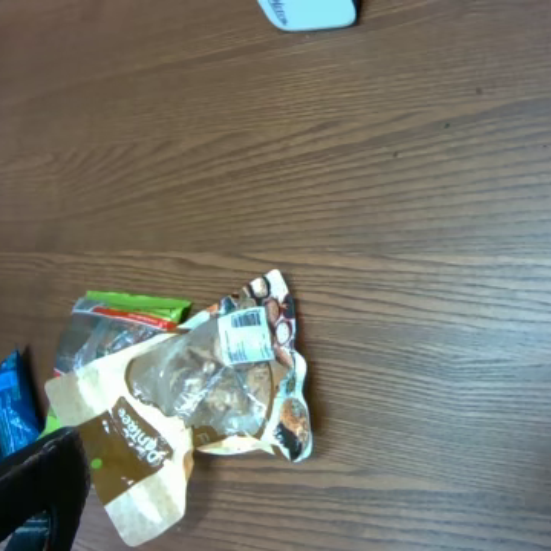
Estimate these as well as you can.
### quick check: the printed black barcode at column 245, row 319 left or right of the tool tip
Left

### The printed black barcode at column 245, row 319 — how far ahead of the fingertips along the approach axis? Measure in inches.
11.0 inches

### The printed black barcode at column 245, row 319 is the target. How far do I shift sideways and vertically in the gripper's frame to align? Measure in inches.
Left: 2.6 inches and down: 5.1 inches

